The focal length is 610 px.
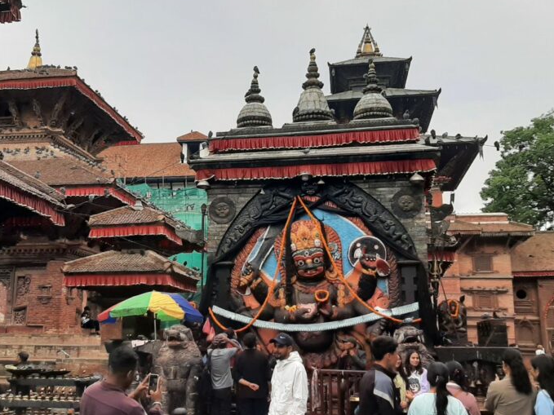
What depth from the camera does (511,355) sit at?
5860 millimetres

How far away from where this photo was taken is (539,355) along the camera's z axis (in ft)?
19.6

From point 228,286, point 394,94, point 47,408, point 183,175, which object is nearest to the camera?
point 47,408

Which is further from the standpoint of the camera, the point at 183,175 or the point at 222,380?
the point at 183,175

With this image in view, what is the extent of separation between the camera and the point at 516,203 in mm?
43583

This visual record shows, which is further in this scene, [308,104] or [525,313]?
[525,313]

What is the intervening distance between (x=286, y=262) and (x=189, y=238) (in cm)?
307

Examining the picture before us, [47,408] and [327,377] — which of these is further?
[327,377]

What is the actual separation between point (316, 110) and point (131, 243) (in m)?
7.92

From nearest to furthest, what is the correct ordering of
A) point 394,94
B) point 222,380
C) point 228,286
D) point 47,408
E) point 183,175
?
point 47,408 < point 222,380 < point 228,286 < point 394,94 < point 183,175

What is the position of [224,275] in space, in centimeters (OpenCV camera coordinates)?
(-109, 142, 1275)

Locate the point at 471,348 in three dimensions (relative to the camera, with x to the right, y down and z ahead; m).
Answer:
(3.54, 2.58, 11.61)

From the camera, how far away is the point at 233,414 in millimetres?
10930

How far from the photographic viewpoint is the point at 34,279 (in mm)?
21055

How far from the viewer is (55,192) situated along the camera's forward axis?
14.5 m

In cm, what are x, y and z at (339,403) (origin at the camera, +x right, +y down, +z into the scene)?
(99, 312, 995)

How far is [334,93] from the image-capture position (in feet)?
112

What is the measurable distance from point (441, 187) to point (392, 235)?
14.4 metres

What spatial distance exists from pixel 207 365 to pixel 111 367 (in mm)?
6386

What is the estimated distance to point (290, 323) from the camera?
1188cm

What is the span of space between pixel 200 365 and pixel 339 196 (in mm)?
4625

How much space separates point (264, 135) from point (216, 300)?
3.70m

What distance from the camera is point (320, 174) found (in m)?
12.7
